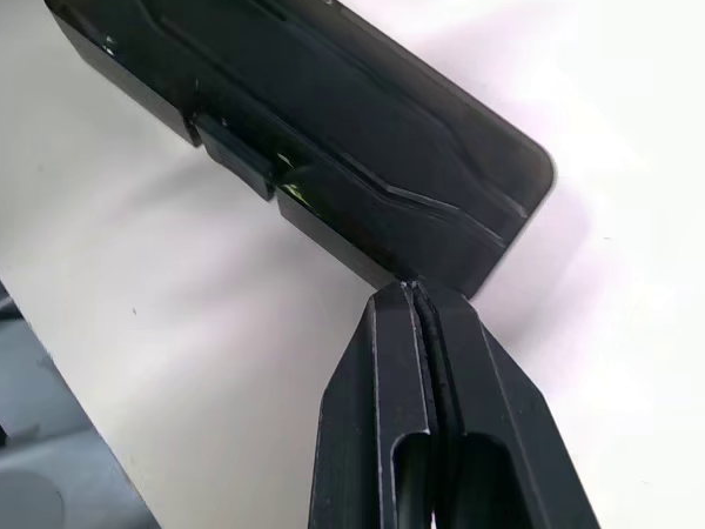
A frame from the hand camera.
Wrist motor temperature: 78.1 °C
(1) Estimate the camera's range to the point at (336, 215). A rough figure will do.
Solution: That's 11 cm.
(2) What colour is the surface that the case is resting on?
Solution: White, with a pinkish tint
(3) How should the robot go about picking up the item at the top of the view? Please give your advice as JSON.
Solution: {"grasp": "across the narrower sides", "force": "gentle but firm", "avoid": "pulling on the latch", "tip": "keep it level in case it opens"}
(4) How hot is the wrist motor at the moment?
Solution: The wrist motor is at 78.1 °C.
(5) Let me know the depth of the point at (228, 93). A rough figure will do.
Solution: Looks like 12 cm.
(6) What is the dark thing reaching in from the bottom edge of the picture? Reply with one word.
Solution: Gripper
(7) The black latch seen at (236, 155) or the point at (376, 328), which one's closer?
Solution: That would be the point at (376, 328).
